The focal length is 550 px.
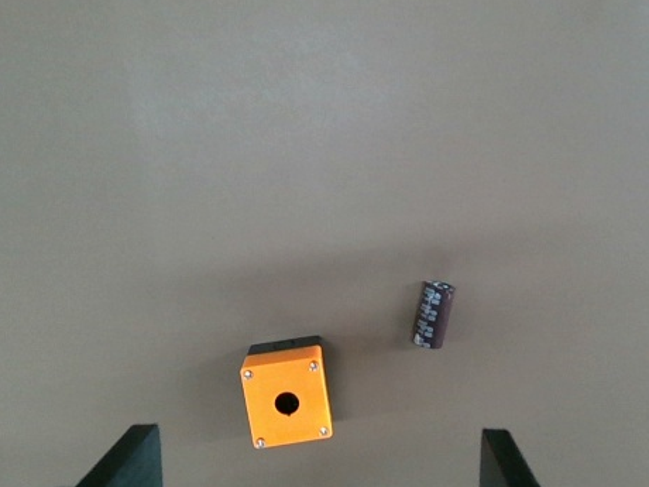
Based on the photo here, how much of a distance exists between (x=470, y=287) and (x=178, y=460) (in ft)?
1.135

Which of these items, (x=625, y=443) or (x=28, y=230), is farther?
(x=625, y=443)

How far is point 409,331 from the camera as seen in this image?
547 millimetres

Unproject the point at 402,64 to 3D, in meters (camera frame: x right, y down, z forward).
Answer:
(0.073, -0.167, 0.505)

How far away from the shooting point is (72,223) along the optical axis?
0.527 meters

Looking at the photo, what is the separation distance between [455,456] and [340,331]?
186mm

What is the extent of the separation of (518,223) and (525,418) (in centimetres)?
20.9

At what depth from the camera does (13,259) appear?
1.747 ft

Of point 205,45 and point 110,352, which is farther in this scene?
point 110,352

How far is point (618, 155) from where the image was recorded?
519 millimetres

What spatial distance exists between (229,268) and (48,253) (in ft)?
0.556

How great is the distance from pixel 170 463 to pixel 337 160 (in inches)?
13.86

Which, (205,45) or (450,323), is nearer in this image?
(205,45)

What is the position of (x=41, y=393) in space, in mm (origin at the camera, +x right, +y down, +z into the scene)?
(-278, 147, 554)

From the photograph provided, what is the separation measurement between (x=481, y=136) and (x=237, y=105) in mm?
232

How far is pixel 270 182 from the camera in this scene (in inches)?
20.55

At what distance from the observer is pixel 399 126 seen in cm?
51.4

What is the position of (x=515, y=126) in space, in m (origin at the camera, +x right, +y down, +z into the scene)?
(0.184, -0.113, 0.514)

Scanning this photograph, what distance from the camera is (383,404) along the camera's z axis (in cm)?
55.9

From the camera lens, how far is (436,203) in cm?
52.6

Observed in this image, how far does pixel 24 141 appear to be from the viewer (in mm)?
515
